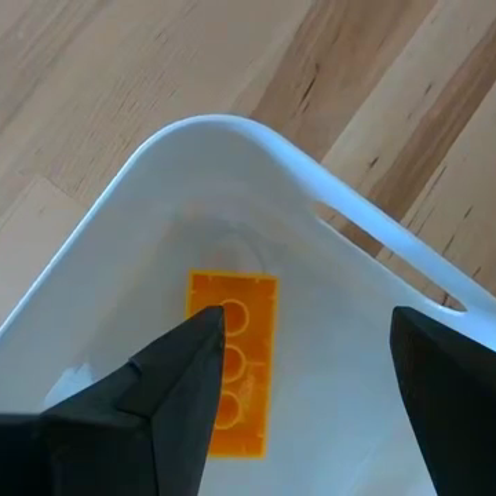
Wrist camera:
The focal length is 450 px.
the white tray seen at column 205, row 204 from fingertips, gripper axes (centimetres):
left by 4, then up by 1, then forward by 8
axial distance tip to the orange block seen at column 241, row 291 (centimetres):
4
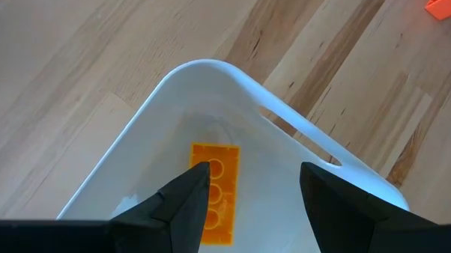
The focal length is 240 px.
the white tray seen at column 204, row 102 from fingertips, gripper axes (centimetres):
left by 4, then up by 1, then forward by 9
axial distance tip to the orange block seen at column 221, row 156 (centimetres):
4
